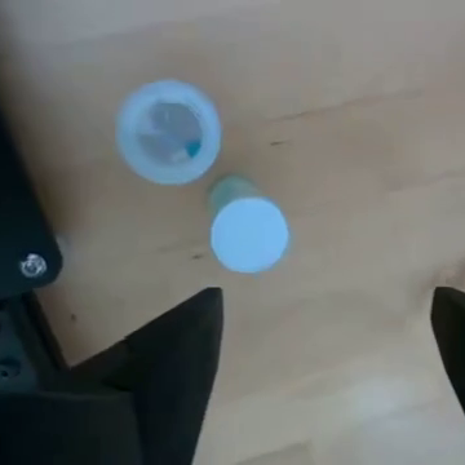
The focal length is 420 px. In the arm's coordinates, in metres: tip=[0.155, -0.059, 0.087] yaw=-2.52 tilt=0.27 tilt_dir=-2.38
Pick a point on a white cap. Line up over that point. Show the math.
White cap: at (248, 235)
Where the gripper would land: (283, 257)
Gap right in the image ~ -0.012 m
Gap up in the image ~ 0.009 m
Image right, in the arm's axes = (cos(yaw), sin(yaw)) = (cos(-2.52), sin(-2.52)) = (-0.813, -0.582)
Image up, in the arm's axes = (-sin(yaw), cos(yaw)) = (0.582, -0.813)
Move = gap right * image right + gap up * image up = -0.012 * (-0.813, -0.582) + 0.009 * (0.582, -0.813) = (0.015, 0.000) m
New position = tip + move = (0.155, -0.059) + (0.015, 0.000) = (0.170, -0.059) m
Length of the move = sqrt(0.015**2 + 0.000**2) = 0.015 m
Lined up before the move (within 0.02 m)? 0.015 < 0.02, so yes
